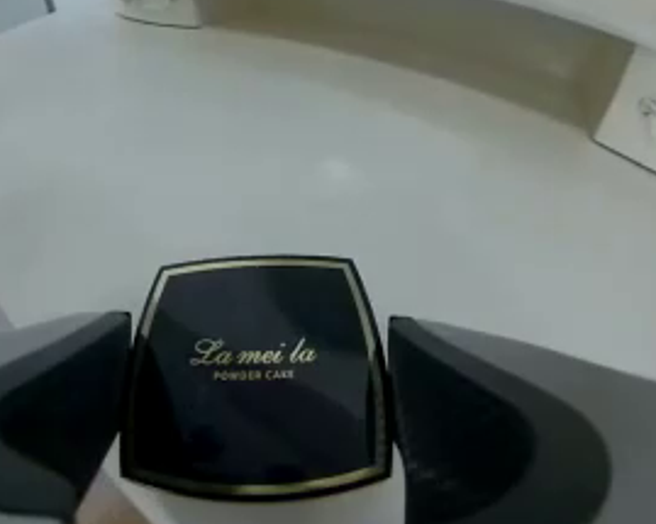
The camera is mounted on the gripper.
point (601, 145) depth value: 9.4 inches.
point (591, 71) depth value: 10.5 inches.
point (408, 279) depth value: 6.8 inches.
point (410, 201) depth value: 7.9 inches.
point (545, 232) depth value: 7.5 inches.
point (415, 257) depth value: 7.1 inches.
